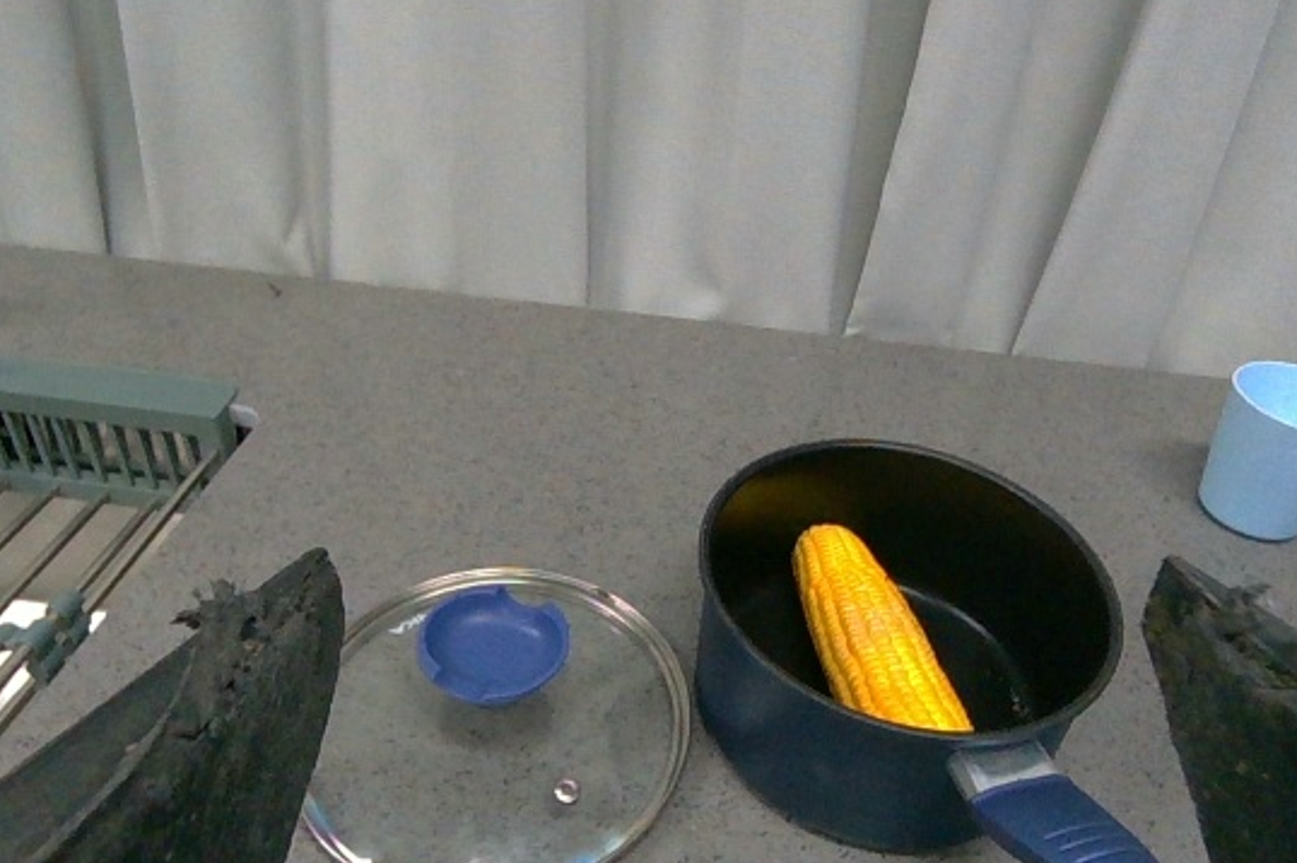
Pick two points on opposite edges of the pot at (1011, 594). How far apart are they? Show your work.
Physical size: about 15.1 cm
Edge pixels: (923, 850), (1067, 523)
Size in the image = sqrt((1067 - 923)^2 + (850 - 523)^2) = 357 px
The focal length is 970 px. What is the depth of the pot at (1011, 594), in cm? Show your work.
Distance from the camera = focal length * physical size / size in the image = 970 * 15.1 / 357 = 41.0 cm
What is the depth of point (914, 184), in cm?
64.0
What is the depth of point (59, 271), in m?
0.746
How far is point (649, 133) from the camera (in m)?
0.666
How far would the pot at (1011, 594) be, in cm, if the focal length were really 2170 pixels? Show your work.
Distance from the camera = focal length * physical size / size in the image = 2170 * 15.1 / 357 = 91.8 cm
